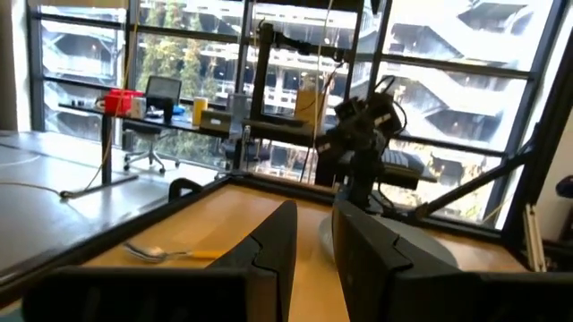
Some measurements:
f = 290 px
distance camera to the surface at [217, 51]: 10.7 feet
distance from camera to the surface at [132, 42]: 10.7 feet
the surface at [248, 183]/the surface at [29, 289] closer to camera: the surface at [29, 289]
